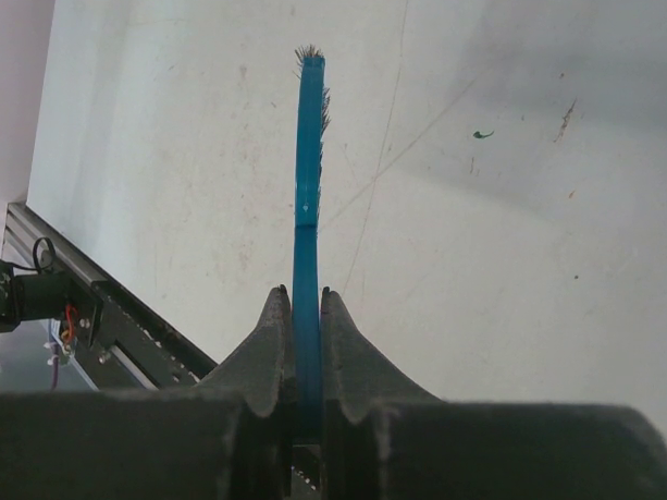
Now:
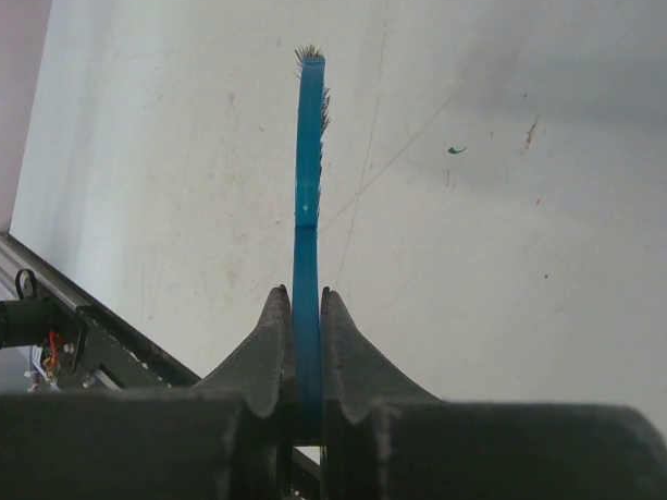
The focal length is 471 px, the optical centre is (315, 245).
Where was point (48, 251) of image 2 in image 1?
[64, 225]
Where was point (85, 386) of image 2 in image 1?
[101, 361]
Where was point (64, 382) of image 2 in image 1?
[82, 356]
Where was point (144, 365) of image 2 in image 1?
[157, 343]
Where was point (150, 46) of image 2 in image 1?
[160, 13]
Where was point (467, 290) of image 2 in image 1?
[488, 286]
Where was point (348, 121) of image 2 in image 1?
[366, 99]
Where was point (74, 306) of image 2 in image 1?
[90, 281]
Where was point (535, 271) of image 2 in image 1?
[564, 271]
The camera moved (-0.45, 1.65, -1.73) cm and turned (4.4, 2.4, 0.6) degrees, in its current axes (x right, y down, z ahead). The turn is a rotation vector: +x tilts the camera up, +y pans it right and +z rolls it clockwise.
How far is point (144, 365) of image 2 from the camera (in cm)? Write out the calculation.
In image 1: (157, 343)
Lens distortion: small
With the camera's turn undone = (157, 343) rotated by (-4.4, -2.4, -0.6) degrees = (133, 385)
Parallax in y = 385 - 365 = 20 px
Pixels from centre = 385 - 245 = 140 px
Depth = (focal length × move down - pixels from centre × move ahead) / parallax = (471 × 1.65 - 140 × (-1.73)) / 20 = (777.15 - (-242.2)) / 20 = 1019.35 / 20 = 51.0 cm
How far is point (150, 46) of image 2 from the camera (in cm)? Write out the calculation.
In image 1: (160, 13)
Lens distortion: small
With the camera's turn undone = (160, 13) rotated by (-4.4, -2.4, -0.6) degrees = (141, 55)
Parallax in x = 141 - 150 = -9 px, too small to triangulate
Depth ≈ 55.0 cm
